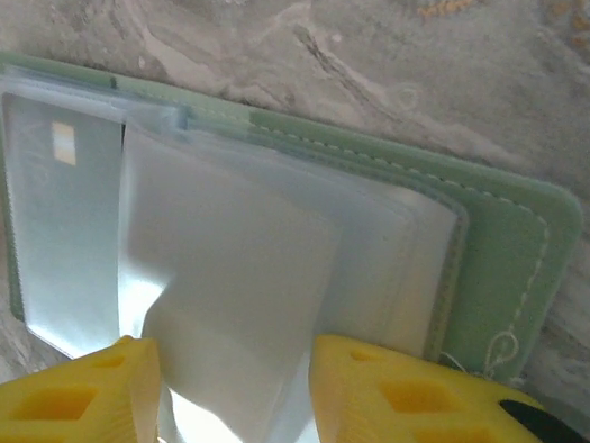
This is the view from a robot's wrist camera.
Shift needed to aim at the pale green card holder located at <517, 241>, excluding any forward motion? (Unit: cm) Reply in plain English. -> Aligning the claw with the pale green card holder located at <517, 241> in the gripper's own frame takes 4.5 cm right and 3.4 cm up.
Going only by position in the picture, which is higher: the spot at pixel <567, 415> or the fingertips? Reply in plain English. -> In the picture, the fingertips appear higher than the spot at pixel <567, 415>.
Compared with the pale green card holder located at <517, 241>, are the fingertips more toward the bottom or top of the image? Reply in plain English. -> The fingertips are closer to the bottom edge than the pale green card holder located at <517, 241>.
